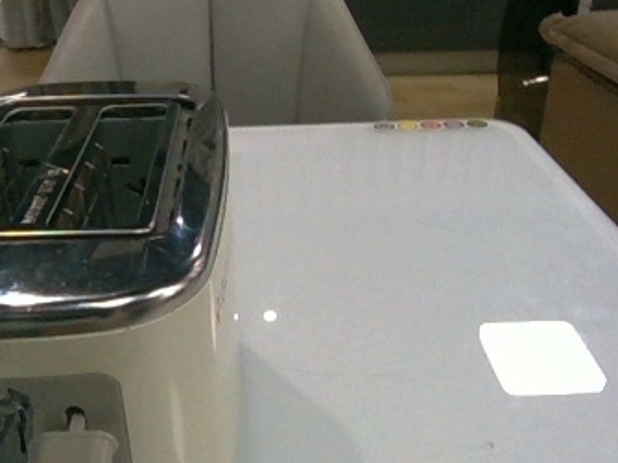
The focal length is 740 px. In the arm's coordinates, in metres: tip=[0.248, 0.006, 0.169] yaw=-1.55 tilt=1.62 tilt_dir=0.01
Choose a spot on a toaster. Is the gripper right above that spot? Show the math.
Toaster: pixel (47, 321)
Where the gripper would land: below the image
Offset right in the image: about -0.075 m
Offset up in the image: about 0.127 m
Image right, in the arm's axes = (cos(yaw), sin(yaw)) = (cos(-1.55), sin(-1.55)) = (0.021, -1.000)
Image up, in the arm's axes = (-sin(yaw), cos(yaw)) = (1.000, 0.021)
Move = offset right * image right + offset up * image up = -0.075 * (0.021, -1.000) + 0.127 * (1.000, 0.021) = (0.125, 0.078) m
New position = tip + move = (0.248, 0.006) + (0.125, 0.078) = (0.373, 0.084) m
Distance to move = sqrt(0.125^2 + 0.078^2) = 0.147 m
Lined up (within 0.02 m)? 0.147 >= 0.02, so no
